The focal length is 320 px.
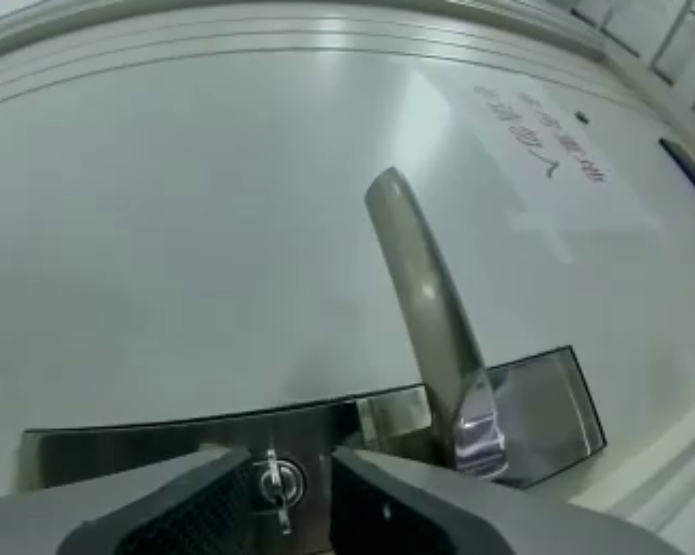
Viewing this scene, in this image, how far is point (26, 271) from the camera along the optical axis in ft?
0.49

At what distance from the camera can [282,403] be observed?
153 millimetres

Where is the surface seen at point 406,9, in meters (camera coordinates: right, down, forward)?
(0.134, -0.507, 0.536)

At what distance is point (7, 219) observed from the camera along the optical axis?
6.48 inches

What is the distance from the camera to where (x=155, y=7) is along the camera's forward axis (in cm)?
39.7

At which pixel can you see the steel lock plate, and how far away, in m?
(119,451), 0.115 m

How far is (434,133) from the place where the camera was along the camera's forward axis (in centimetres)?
30.6

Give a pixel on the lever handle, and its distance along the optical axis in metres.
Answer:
(421,305), 0.132 metres

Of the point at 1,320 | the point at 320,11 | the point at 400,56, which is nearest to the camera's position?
the point at 1,320

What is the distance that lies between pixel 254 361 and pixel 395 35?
0.51 meters

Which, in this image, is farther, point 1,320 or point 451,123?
point 451,123

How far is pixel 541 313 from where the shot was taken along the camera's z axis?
0.22 meters

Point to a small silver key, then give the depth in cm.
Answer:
(275, 487), 12.5 cm

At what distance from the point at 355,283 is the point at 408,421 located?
85mm

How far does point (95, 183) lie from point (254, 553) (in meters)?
0.27

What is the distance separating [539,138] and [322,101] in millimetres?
257

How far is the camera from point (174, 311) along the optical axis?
164 millimetres

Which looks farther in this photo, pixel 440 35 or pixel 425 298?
pixel 440 35

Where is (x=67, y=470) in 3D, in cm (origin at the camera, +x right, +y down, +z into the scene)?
(-12.8, 9.2, 10.2)

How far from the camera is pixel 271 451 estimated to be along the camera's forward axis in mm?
134
